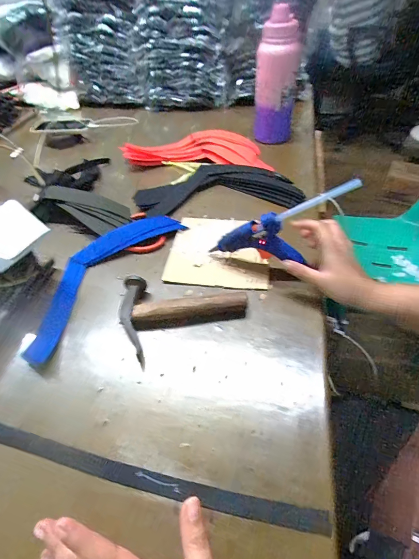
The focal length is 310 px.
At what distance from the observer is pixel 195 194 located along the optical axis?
61.9 cm

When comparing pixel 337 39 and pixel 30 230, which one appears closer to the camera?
pixel 30 230

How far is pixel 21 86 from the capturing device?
94.5cm

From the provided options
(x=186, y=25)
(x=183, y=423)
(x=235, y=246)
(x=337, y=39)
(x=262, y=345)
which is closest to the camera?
(x=183, y=423)

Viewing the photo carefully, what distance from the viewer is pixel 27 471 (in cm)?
30.2

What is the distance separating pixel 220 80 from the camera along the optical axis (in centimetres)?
88.2

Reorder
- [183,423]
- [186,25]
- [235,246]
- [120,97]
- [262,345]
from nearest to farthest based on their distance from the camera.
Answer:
[183,423]
[262,345]
[235,246]
[186,25]
[120,97]

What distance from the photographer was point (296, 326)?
40.1 centimetres

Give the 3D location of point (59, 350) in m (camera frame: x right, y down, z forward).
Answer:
(-0.190, 0.090, 0.391)

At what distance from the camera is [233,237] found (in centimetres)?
44.5

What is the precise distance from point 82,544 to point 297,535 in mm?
178

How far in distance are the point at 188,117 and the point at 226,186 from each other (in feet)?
1.631

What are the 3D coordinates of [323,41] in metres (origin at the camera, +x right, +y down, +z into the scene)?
(0.680, -1.418, 1.848)

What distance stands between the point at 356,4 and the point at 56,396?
2.463 metres

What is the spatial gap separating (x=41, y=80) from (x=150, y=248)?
0.821 metres

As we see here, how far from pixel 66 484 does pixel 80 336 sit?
169 millimetres

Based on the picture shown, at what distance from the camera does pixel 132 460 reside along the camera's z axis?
11.92 inches

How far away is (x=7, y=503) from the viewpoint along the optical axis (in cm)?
28.7

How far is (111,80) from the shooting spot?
0.914 m

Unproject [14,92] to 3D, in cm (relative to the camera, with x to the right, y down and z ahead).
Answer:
(-59.9, -57.2, 95.1)

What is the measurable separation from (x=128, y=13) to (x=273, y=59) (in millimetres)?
428

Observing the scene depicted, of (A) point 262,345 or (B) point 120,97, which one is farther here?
(B) point 120,97

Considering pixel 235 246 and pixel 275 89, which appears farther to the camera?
pixel 275 89
